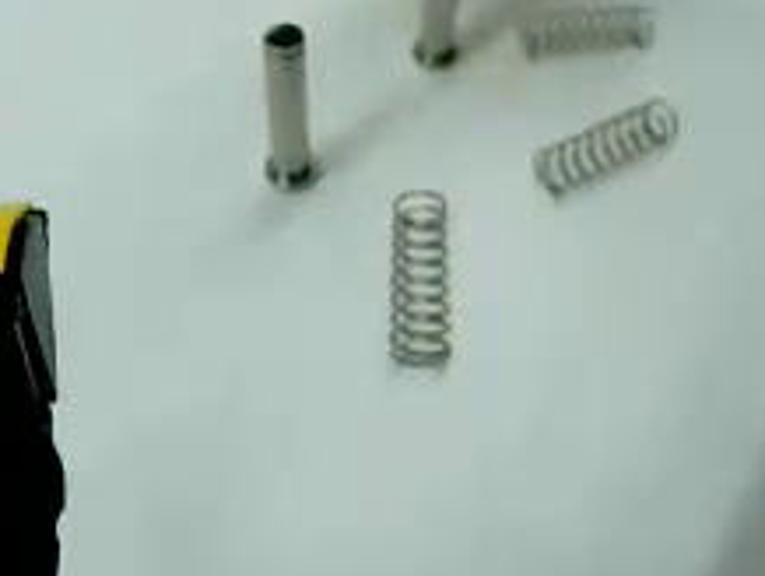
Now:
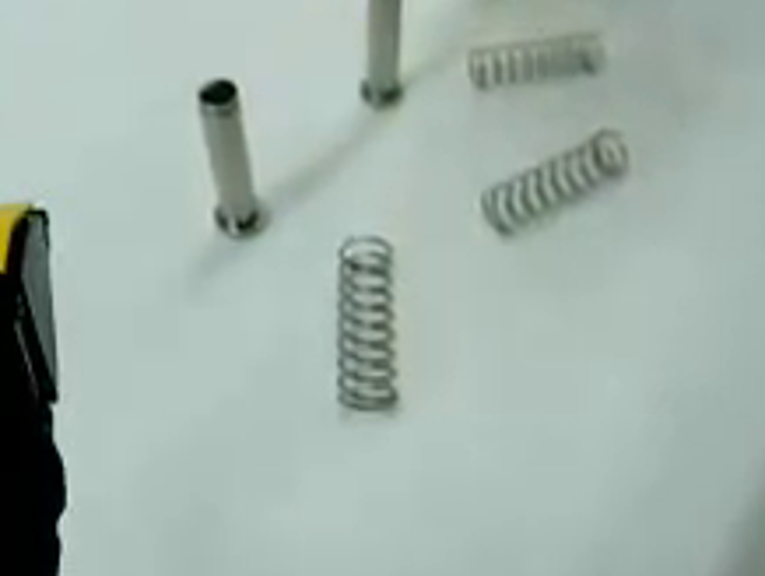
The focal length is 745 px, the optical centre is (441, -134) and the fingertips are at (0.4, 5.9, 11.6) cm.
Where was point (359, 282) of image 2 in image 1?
[413, 237]
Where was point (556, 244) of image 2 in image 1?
[604, 208]
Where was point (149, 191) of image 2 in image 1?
[194, 147]
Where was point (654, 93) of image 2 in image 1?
[696, 70]
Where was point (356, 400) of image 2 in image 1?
[406, 355]
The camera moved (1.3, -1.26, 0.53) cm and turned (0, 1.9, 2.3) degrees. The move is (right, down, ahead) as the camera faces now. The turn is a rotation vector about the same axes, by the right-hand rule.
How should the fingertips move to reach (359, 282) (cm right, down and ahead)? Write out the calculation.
Match in image 1: (413, 237)
Lens distortion: too large to triangulate
Depth ≈ 20.0 cm
Right of the camera ≈ -2.5 cm
Down from the camera ≈ 12.6 cm
Offset = (right, down, depth) − fingertips = (-2.5, 12.6, 20.0) − (0.4, 5.9, 11.6) = (-2.9, 6.7, 8.4) cm
Would closing now pinch that exact spot? no
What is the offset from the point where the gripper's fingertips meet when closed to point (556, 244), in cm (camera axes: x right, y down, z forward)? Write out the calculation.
Match in image 1: (604, 208)
Lens distortion: too large to triangulate
Depth ≈ 21.8 cm
Right of the camera ≈ 3.7 cm
Down from the camera ≈ 12.3 cm
Offset = (right, down, depth) − fingertips = (3.7, 12.3, 21.8) − (0.4, 5.9, 11.6) = (3.3, 6.4, 10.2) cm
Would closing now pinch that exact spot? no
